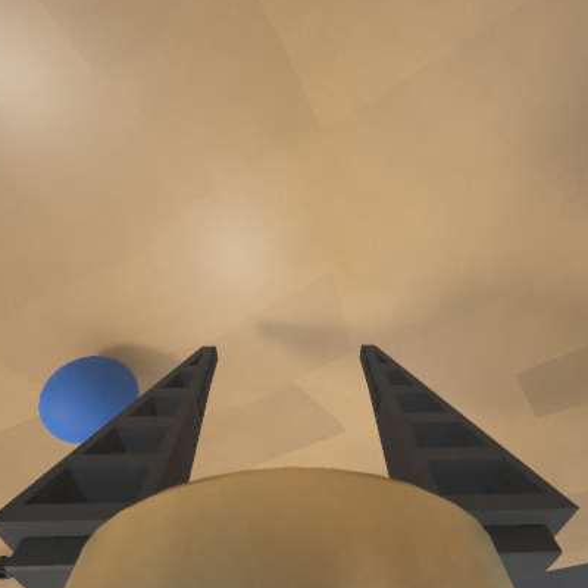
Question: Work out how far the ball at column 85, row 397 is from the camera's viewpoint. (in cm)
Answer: That's 13.5 centimeters.

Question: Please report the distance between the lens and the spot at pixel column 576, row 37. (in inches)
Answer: Around 4.1 inches.

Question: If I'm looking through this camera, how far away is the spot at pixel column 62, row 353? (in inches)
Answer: It's about 6.5 inches away.

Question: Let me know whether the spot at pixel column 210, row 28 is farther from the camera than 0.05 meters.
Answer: Yes.

